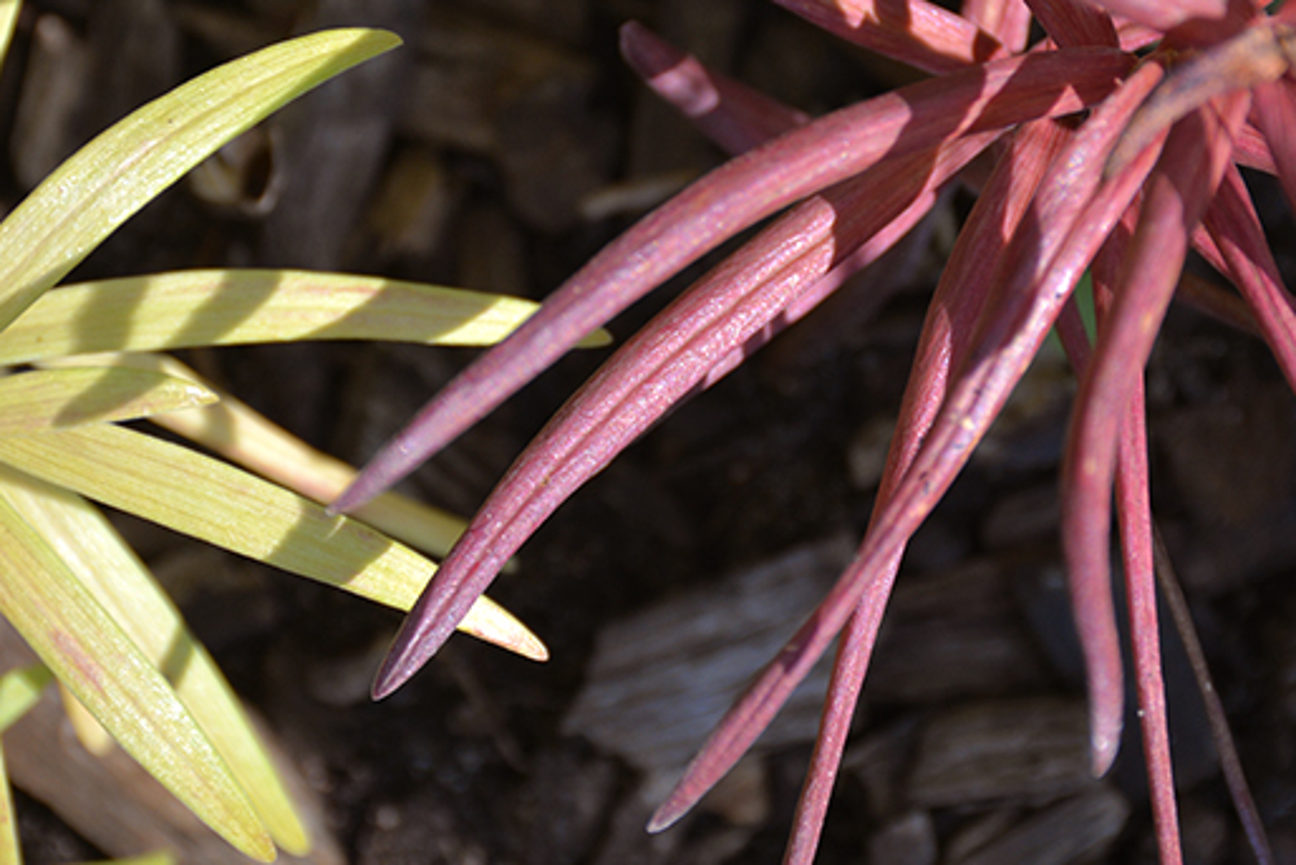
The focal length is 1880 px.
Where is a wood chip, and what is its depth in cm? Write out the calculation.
Position in the image: (702, 661)
Endpoints: (581, 740), (848, 561)
Size in pixels = √((848 - 581)² + (740 - 561)²) = 321 px
True size ≈ 4.0 cm
Distance = focal length · true size / size in pixels = 1880 · 4.0 / 321 = 23.4 cm
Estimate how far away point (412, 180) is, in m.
0.243
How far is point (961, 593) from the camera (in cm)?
23.5
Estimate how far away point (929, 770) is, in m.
0.235
